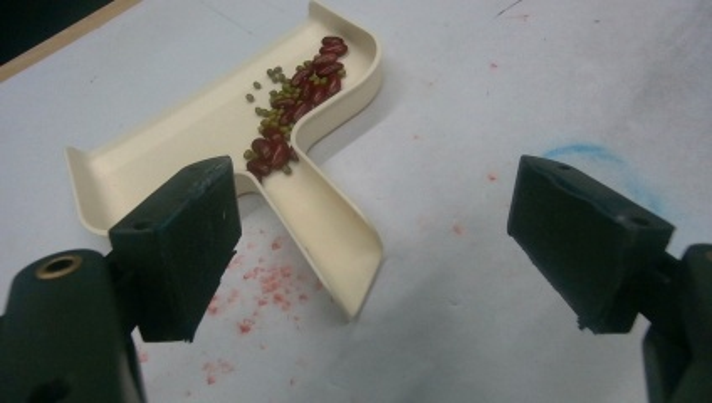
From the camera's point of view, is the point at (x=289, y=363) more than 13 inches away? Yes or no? no
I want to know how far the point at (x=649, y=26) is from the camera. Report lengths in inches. 7.2
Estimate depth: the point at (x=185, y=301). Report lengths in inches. 2.9
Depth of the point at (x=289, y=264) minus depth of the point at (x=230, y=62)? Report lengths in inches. -3.7
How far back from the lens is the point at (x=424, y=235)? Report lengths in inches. 5.9
